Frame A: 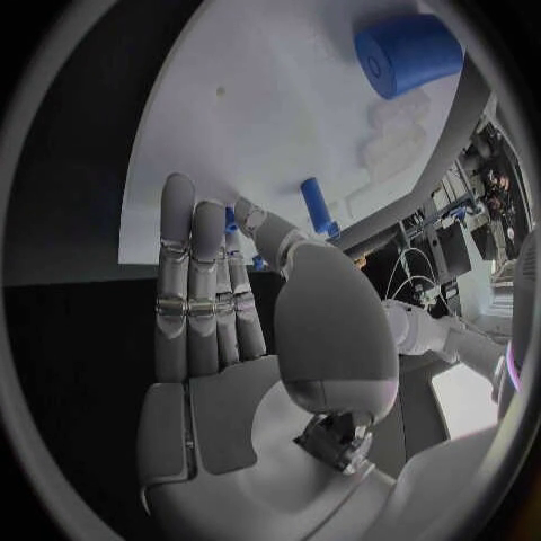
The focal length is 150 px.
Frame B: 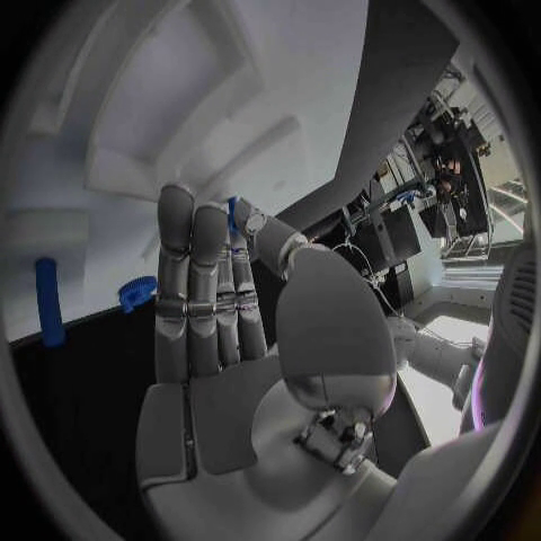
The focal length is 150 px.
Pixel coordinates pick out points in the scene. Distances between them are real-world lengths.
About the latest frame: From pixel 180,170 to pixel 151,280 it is 16.7 centimetres.
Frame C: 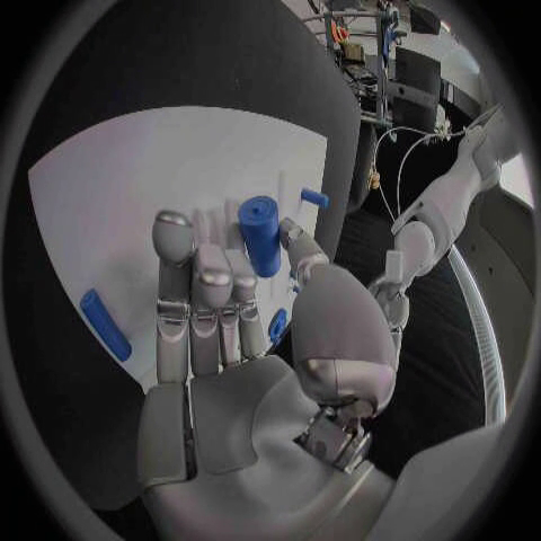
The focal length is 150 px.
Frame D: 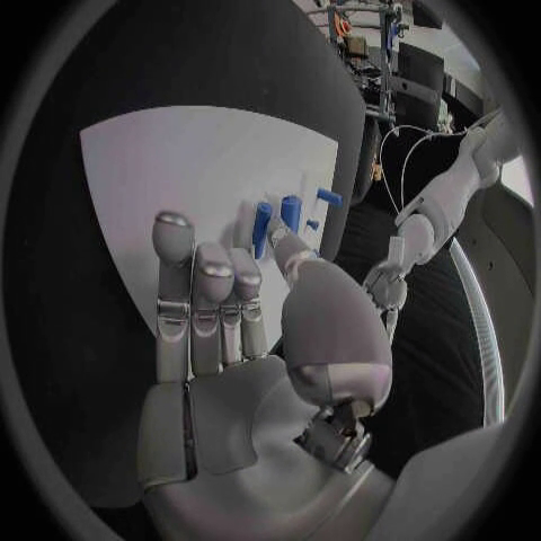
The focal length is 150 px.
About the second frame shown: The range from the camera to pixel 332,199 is 37.1 centimetres.
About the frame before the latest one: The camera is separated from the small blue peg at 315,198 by 22.4 centimetres.
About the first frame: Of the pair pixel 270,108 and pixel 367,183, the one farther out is pixel 367,183.
